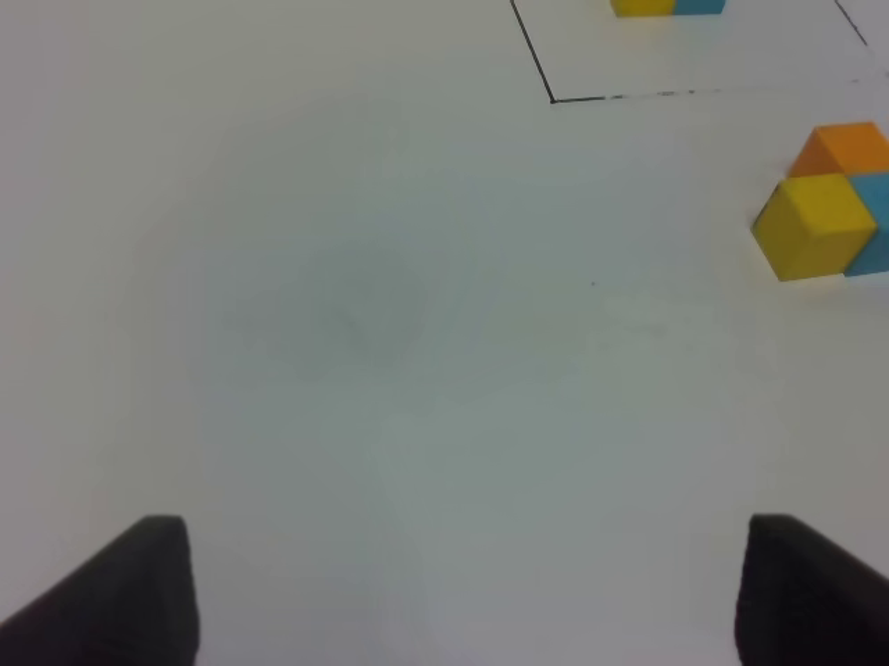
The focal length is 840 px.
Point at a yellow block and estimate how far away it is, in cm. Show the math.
Position in the image: (813, 228)
Opposite edges: (785, 180), (840, 272)
Apparent span = sqrt((840 - 785)^2 + (272 - 180)^2) = 107 px
Actual span: about 5.9 cm
Distance from the camera = focal length * actual span / apparent span = 840 * 5.9 / 107 = 46.3 cm
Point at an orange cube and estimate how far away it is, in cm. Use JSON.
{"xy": [853, 149], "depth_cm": 45.5}
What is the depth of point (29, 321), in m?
0.404
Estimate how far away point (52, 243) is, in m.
0.430
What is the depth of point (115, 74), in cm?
50.5
